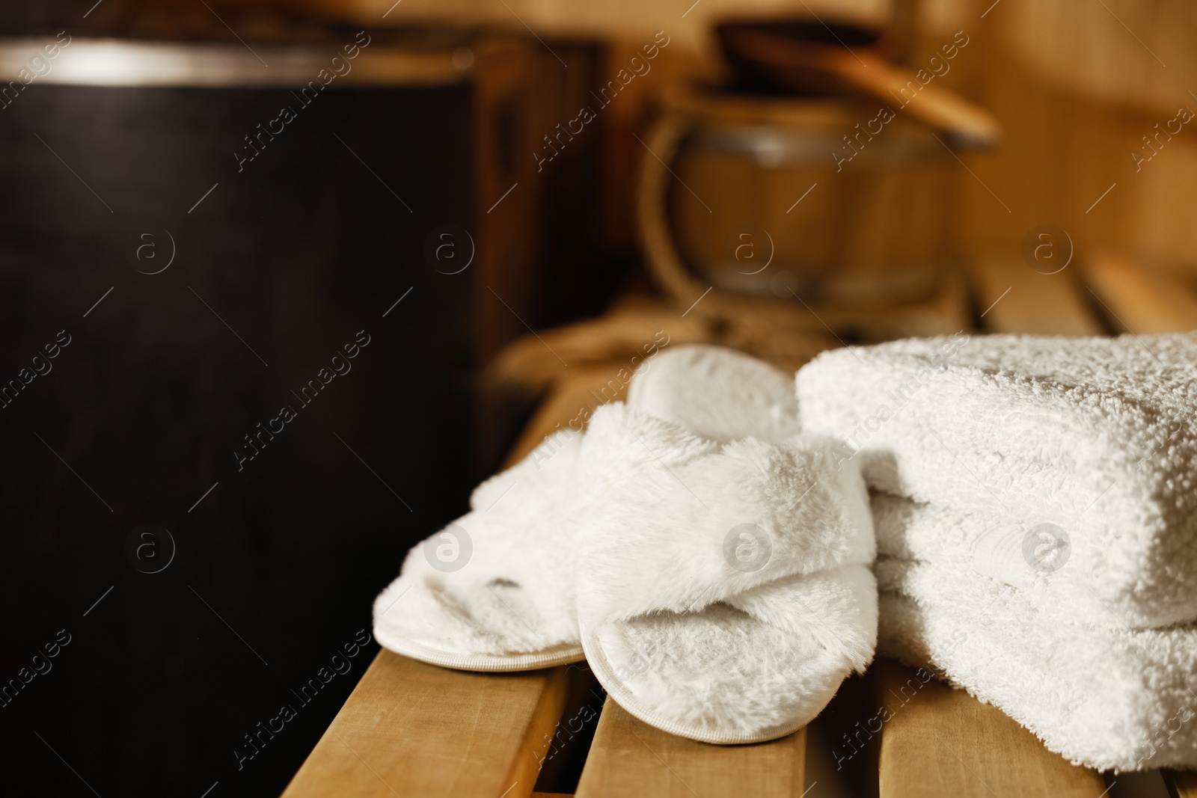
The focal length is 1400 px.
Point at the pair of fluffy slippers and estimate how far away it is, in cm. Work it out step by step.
Position in the image: (662, 559)
Edges: (378, 598), (871, 538)
Apparent size = sqrt((871 - 378)^2 + (598 - 538)^2) = 497 px
Real size: about 20.8 cm
Depth = focal length * real size / apparent size = 1400 * 20.8 / 497 = 58.6 cm
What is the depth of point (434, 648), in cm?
59.8
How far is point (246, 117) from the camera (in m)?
0.835
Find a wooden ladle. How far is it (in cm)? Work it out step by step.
Position in the image: (850, 73)
Edges: (716, 28), (1001, 131)
Apparent size = sqrt((1001 - 716)^2 + (131 - 28)^2) = 303 px
Real size: about 22.5 cm
Depth = focal length * real size / apparent size = 1400 * 22.5 / 303 = 104.0 cm
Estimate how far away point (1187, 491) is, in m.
0.547
